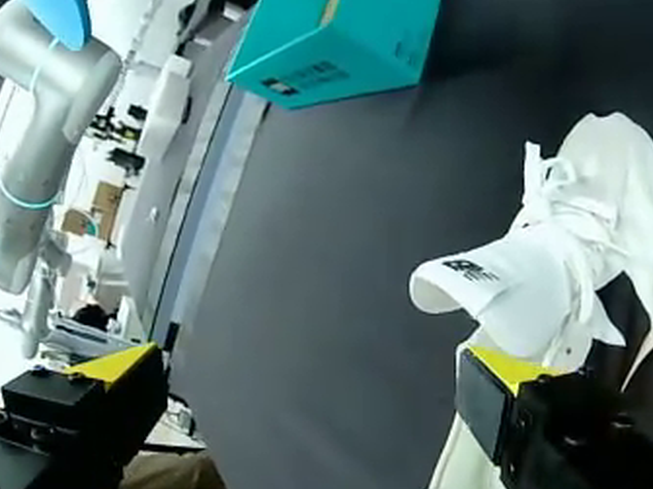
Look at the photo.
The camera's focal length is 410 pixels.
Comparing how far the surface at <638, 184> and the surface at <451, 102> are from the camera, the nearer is the surface at <638, 184>.
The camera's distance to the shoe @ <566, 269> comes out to 175 mm.
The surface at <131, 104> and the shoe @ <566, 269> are 4248 mm apart.
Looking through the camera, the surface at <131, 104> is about 3610 mm away.
